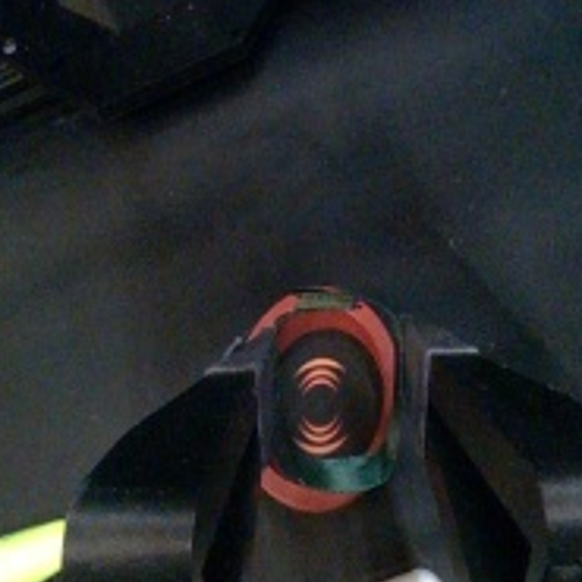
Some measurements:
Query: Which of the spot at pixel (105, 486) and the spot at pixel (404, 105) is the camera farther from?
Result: The spot at pixel (404, 105) is deeper.
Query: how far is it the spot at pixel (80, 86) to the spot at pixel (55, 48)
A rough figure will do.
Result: Best guess: 3 cm.
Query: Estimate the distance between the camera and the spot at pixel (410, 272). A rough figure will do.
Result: The camera is 22 cm from the spot at pixel (410, 272).
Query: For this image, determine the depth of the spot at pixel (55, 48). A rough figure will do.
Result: Looks like 30 cm.
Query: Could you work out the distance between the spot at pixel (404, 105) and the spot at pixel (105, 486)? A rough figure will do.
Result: Estimated: 22 cm.
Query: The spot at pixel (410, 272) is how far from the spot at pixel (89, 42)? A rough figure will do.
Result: 22 cm or so.
